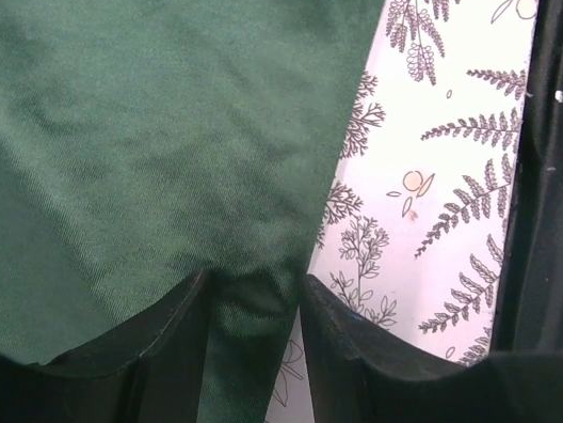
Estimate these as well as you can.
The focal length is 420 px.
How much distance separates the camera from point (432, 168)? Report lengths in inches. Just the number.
6.2
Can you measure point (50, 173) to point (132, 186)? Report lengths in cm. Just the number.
2.8
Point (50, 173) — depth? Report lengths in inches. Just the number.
5.4
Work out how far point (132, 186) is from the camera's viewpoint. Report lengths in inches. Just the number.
5.6
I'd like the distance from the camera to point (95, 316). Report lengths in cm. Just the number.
14.2
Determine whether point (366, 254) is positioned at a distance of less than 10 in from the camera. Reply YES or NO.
YES
